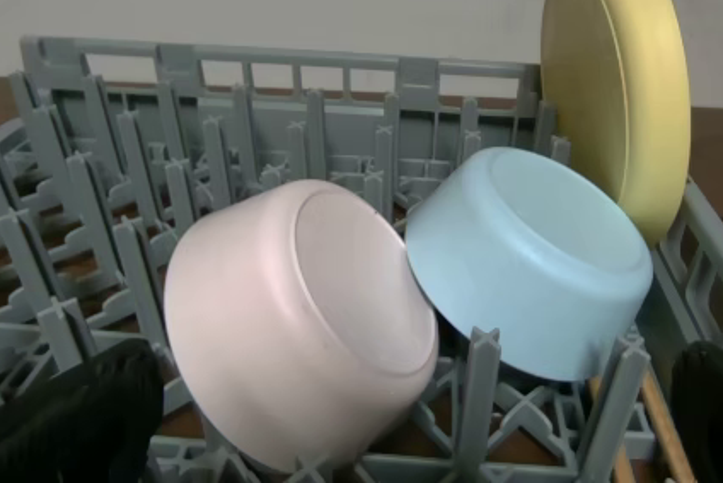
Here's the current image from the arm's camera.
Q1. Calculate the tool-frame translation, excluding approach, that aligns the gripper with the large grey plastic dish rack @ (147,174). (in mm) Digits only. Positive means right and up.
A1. -173, -86

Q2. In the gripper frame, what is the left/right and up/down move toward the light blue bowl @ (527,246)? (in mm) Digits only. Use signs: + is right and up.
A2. 46, -47

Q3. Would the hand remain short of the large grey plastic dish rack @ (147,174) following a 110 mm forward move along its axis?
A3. yes

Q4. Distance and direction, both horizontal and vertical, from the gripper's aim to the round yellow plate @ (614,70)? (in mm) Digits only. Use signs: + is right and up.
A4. 96, 2

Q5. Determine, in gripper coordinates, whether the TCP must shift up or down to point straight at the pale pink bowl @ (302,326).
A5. down

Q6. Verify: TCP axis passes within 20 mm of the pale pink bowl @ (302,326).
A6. no

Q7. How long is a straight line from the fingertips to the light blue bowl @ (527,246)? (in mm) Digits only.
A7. 129

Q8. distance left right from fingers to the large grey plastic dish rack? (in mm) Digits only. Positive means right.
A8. -173

